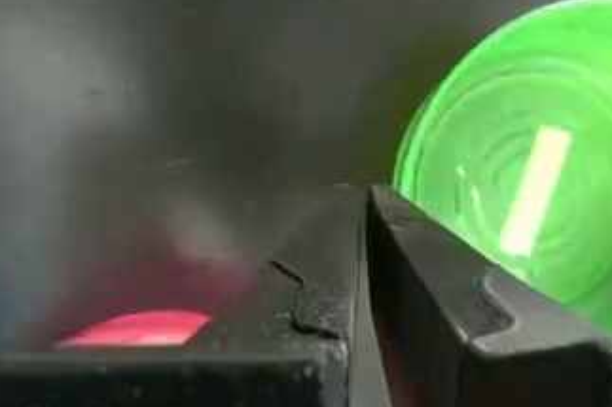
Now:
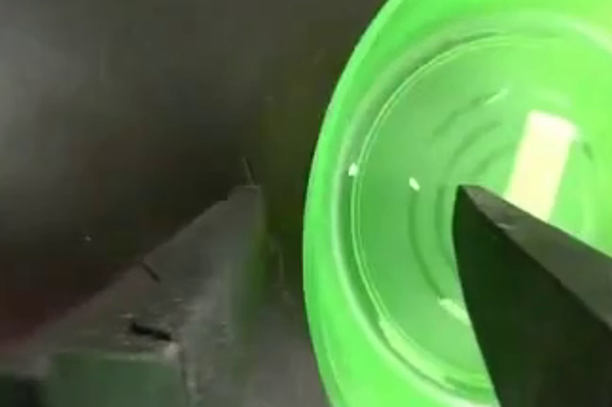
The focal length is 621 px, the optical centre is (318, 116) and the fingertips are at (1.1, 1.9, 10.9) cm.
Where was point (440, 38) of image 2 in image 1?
[489, 73]
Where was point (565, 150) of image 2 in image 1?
[565, 151]
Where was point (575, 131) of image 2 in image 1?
[572, 139]
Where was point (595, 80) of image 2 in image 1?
[590, 110]
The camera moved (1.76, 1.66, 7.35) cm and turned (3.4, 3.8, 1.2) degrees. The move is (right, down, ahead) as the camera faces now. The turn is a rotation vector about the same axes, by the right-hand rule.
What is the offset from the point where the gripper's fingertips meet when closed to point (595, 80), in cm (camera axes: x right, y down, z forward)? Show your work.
In image 1: (590, 110)
Lens distortion: small
With the camera's turn undone = (590, 110) rotated by (-3.4, -3.8, -1.2) degrees = (543, 141)
Shift in y = 141 - 80 = 61 px
Pixels from centre = 141 - 116 = 25 px
Depth = (focal length * move down - pixels from centre * move ahead) / shift = (621 * 1.66 - 25 * 7.35) / 61 = (1030.86 - 183.75) / 61 = 847.11 / 61 = 13.9 cm
Right of the camera = (x - centre x) * depth / focal length = (595 - 318) * 13.9 / 621 = 6.2 cm
Down from the camera = (y - centre y) * depth / focal length = (80 - 116) * 13.9 / 621 = -0.8 cm
Offset = (right, down, depth) - fingertips = (6.2, -0.8, 13.9) - (1.1, 1.9, 10.9) = (5.1, -2.7, 3.0) cm
Would the fingertips close on that exact spot? no
